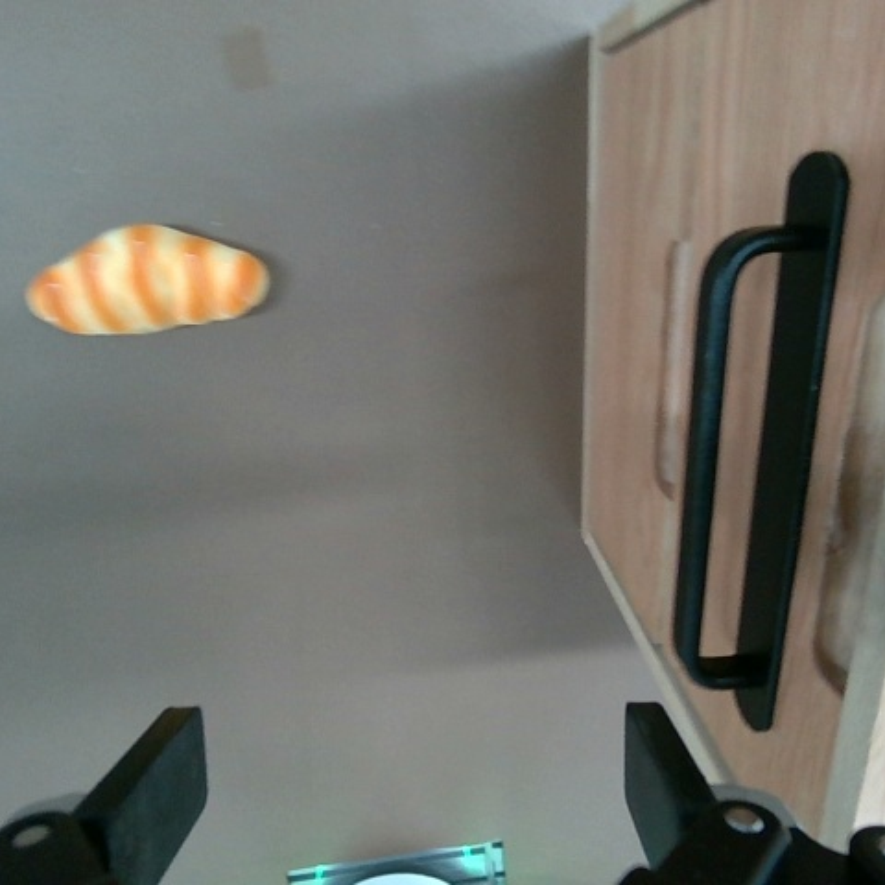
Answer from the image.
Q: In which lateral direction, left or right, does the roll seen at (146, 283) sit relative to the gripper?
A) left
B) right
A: A) left
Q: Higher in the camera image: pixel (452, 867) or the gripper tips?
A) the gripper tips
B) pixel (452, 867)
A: A) the gripper tips
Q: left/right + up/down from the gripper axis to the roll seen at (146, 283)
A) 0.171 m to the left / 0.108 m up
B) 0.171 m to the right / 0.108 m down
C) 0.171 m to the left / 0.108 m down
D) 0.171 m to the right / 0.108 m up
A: A) 0.171 m to the left / 0.108 m up
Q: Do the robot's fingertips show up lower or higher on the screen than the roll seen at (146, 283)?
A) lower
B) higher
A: A) lower
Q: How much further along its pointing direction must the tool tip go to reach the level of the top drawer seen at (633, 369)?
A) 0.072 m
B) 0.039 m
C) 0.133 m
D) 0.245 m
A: D) 0.245 m
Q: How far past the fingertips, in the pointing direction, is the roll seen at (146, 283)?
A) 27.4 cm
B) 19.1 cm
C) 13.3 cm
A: A) 27.4 cm
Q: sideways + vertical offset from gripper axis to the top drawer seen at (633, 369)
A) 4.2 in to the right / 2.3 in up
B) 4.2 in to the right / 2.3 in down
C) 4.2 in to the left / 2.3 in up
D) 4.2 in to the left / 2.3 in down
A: A) 4.2 in to the right / 2.3 in up
